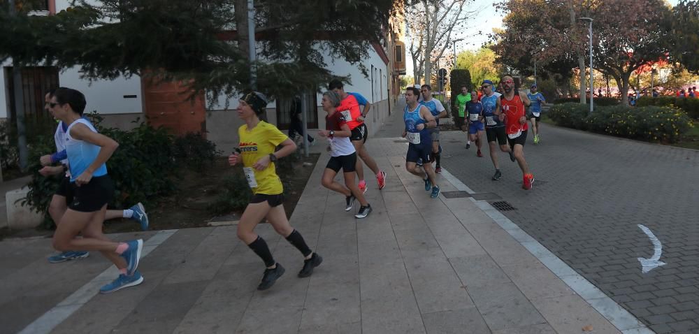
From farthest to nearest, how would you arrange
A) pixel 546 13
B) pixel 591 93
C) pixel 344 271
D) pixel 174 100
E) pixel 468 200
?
pixel 546 13 → pixel 591 93 → pixel 174 100 → pixel 468 200 → pixel 344 271

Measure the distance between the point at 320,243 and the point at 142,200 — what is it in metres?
3.04

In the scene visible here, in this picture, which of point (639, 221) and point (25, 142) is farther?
point (25, 142)

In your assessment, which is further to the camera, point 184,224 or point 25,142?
point 25,142

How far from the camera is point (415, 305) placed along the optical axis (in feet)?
13.0

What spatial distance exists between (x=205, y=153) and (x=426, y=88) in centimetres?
433

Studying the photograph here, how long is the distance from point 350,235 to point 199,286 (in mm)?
1947

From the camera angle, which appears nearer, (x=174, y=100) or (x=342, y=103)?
(x=342, y=103)

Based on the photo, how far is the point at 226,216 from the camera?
729cm

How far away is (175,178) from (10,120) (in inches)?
231

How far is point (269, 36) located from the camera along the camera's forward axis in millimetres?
10211

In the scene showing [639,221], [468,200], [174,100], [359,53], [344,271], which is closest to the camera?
[344,271]

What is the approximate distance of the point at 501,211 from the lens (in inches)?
271

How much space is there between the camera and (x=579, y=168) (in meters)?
10.5

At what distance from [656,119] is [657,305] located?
1300 cm

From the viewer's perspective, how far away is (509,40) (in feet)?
106

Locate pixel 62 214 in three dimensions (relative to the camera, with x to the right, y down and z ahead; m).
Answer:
(-2.79, 0.46, 5.12)

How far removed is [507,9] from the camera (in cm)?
2808

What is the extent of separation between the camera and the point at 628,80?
126ft

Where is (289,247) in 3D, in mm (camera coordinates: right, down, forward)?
(-653, 875, 5762)

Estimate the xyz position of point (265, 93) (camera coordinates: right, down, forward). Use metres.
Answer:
(-1.16, -1.02, 7.27)

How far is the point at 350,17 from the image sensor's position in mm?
7926

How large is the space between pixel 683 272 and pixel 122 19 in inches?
274
